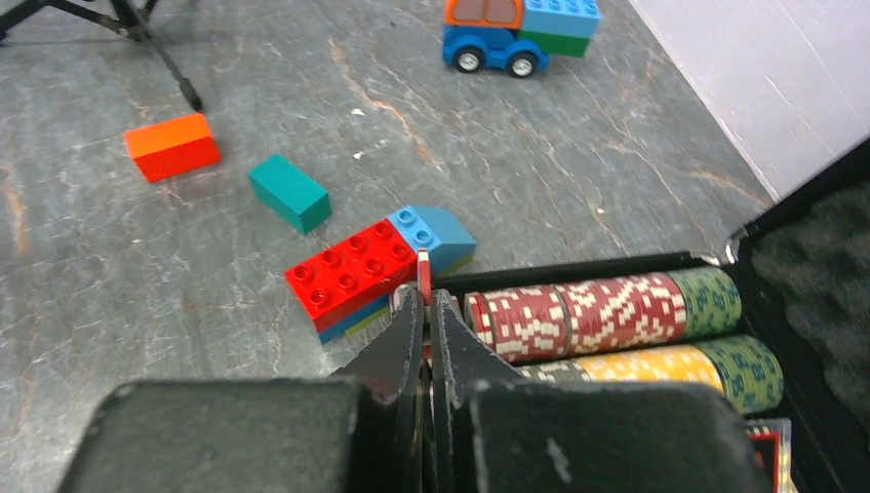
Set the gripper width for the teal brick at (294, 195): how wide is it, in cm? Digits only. 3.2
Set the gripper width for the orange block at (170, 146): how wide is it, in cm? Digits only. 3.5
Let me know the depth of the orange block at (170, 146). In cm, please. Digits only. 29.2
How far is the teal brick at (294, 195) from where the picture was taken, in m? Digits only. 0.280
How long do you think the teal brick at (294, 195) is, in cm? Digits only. 5.5
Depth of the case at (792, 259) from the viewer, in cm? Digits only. 24.3
